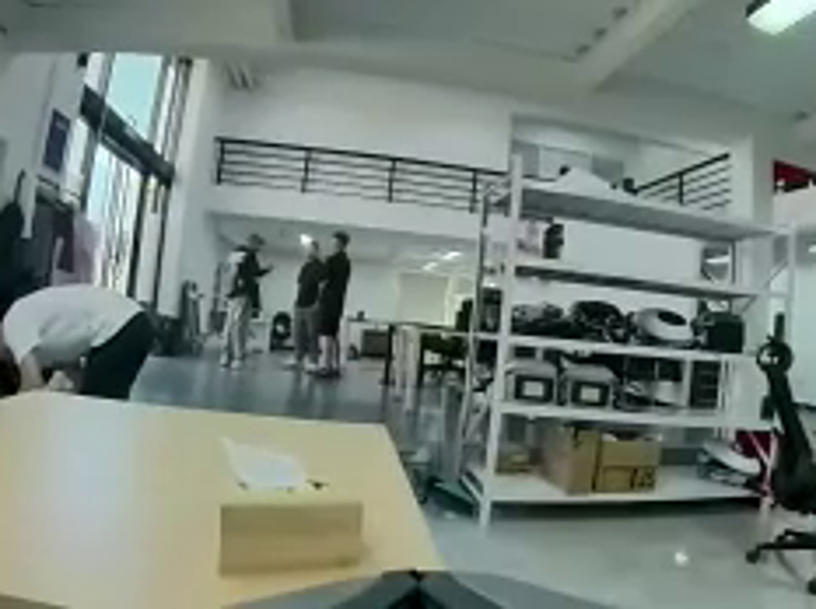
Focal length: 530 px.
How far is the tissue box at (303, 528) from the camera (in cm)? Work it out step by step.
Real size ≈ 15.8 cm
Edges: (220, 533), (364, 526)
Apparent size = √((364 − 220)² + (533 − 526)²) = 144 px
Depth = focal length × real size ÷ apparent size = 530 × 15.8 ÷ 144 = 58.2 cm
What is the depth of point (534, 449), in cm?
308.1
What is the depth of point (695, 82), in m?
3.167
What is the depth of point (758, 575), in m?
2.072
